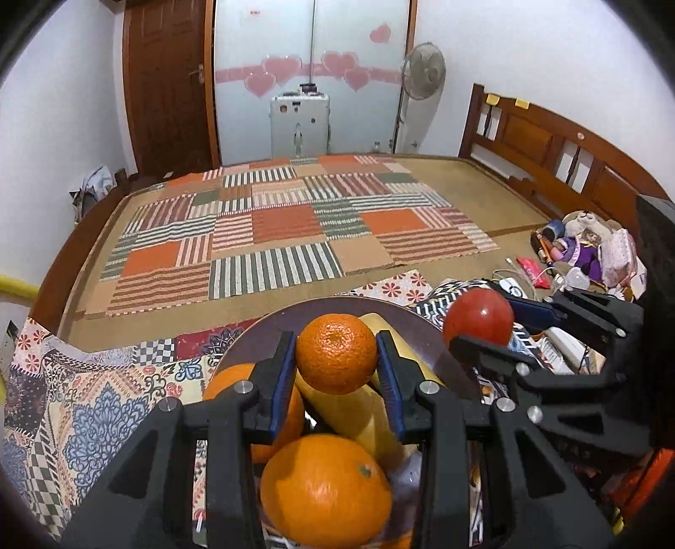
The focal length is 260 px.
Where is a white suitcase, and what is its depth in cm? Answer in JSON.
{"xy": [298, 115], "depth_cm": 134.1}
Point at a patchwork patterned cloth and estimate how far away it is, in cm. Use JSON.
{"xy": [270, 224], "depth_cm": 68.8}
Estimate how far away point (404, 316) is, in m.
0.212
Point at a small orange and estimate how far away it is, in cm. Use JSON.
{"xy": [336, 349], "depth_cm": 10.1}
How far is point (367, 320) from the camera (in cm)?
18.3
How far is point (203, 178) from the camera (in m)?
0.937
